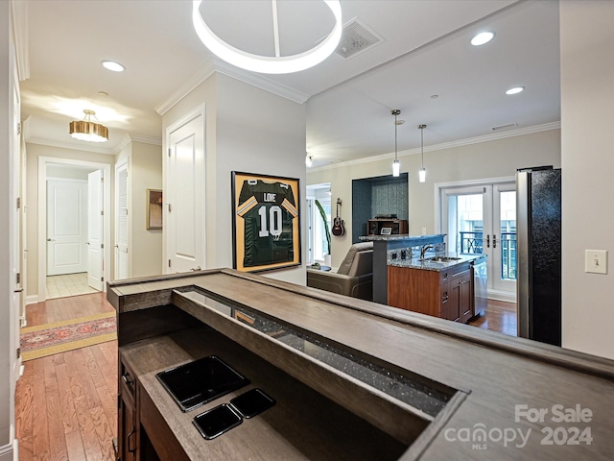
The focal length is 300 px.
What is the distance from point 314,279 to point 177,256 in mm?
1884

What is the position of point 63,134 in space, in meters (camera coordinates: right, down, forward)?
(-3.81, -1.50, 4.71)

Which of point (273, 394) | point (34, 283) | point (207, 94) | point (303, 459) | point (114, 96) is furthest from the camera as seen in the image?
point (34, 283)

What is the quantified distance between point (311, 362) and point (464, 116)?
4.42 m

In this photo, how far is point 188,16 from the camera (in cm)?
203

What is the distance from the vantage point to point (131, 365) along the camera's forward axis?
135 centimetres

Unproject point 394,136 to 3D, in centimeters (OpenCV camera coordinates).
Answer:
(148, -157, 506)

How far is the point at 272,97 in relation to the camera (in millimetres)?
3020

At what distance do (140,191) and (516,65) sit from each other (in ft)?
16.7

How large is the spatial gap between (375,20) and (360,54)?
1.37ft

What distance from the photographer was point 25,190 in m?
4.69

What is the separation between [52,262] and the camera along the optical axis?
280 inches

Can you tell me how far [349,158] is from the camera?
6805 millimetres

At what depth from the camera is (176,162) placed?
326cm

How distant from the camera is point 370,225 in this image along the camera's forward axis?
697 centimetres

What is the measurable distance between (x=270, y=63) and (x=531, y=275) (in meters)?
2.23

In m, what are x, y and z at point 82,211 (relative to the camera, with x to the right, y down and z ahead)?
(-5.58, -0.46, 7.46)

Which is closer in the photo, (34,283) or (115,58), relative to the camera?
(115,58)

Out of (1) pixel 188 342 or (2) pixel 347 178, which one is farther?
(2) pixel 347 178

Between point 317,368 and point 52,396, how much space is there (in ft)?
9.32

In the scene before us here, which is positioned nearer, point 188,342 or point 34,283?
point 188,342

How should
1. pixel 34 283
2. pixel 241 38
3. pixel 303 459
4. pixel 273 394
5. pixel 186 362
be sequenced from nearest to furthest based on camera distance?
1. pixel 303 459
2. pixel 273 394
3. pixel 186 362
4. pixel 241 38
5. pixel 34 283

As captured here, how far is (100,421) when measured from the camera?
2104 millimetres
